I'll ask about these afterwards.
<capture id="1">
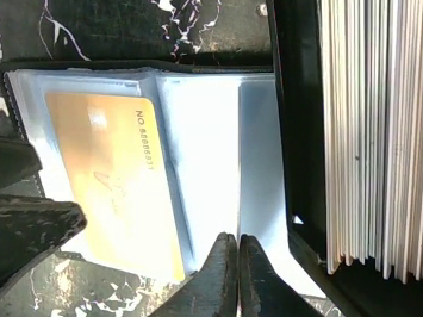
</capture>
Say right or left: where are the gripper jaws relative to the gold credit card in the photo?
right
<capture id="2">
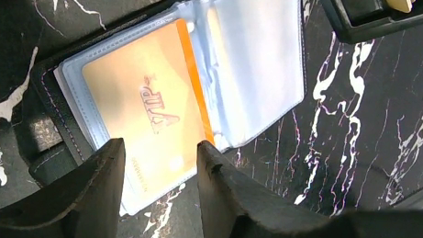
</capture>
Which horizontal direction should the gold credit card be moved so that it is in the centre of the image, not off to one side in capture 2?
right
